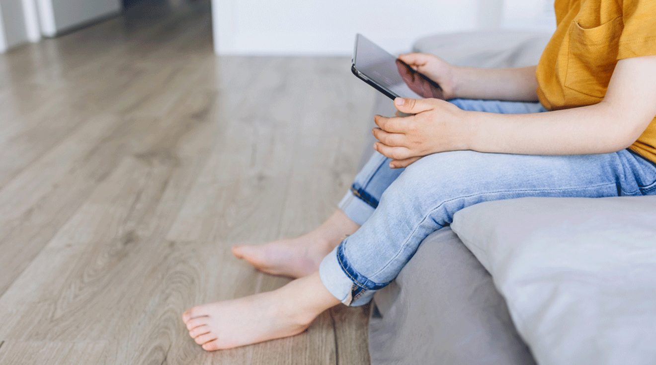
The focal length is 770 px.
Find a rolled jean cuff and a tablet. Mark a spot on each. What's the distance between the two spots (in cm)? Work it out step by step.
Rolled jean cuff: pixel (343, 281), depth ~ 91.7 cm
Tablet: pixel (390, 73), depth ~ 99.2 cm
Gap across the image ~ 26.5 cm
Depth gap = 99.2 - 91.7 = 7.5 cm
Distance = sqrt(gap across the image**2 + depth gap**2) = sqrt(26.5**2 + 7.5**2) = 27.5 cm
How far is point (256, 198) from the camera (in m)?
1.42
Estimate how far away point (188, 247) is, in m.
1.23
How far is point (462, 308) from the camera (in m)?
0.76
